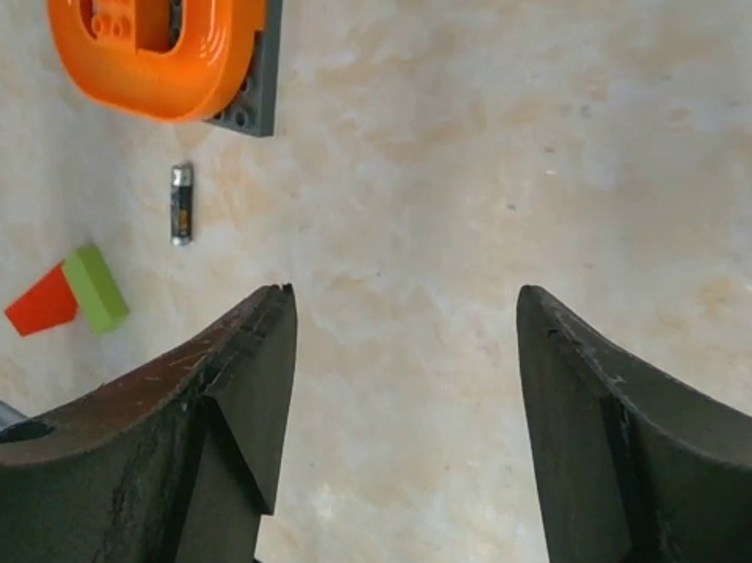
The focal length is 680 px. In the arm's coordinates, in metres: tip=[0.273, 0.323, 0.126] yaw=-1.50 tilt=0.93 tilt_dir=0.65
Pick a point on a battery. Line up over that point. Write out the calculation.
Battery: pixel (181, 173)
Spot straight below the gripper: (588, 231)
Gap right in the image ≈ -0.213 m
Gap up in the image ≈ 0.008 m
Image right, in the arm's axes = (cos(yaw), sin(yaw)) = (cos(-1.50), sin(-1.50)) = (0.071, -0.997)
Image up, in the arm's axes = (-sin(yaw), cos(yaw)) = (0.997, 0.071)
Move = gap right · image right + gap up · image up = -0.213 · (0.071, -0.997) + 0.008 · (0.997, 0.071) = (-0.007, 0.213) m
Target = tip + move = (0.273, 0.323) + (-0.007, 0.213) = (0.266, 0.536) m
Length of the move = √((-0.007)² + 0.213²) = 0.213 m
Lined up already (within 0.02 m)? 0.213 ≥ 0.02, so no
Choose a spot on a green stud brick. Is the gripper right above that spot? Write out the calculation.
Green stud brick: pixel (88, 275)
Spot straight below the gripper: (588, 231)
Gap right in the image ≈ -0.304 m
Gap up in the image ≈ -0.058 m
Image right, in the arm's axes = (cos(yaw), sin(yaw)) = (cos(-1.50), sin(-1.50)) = (0.071, -0.997)
Image up, in the arm's axes = (-sin(yaw), cos(yaw)) = (0.997, 0.071)
Move = gap right · image right + gap up · image up = -0.304 · (0.071, -0.997) + (-0.058) · (0.997, 0.071) = (-0.079, 0.299) m
Target = tip + move = (0.273, 0.323) + (-0.079, 0.299) = (0.194, 0.622) m
Length of the move = √((-0.079)² + 0.299²) = 0.309 m
Lined up (within 0.02 m)? 0.309 ≥ 0.02, so no
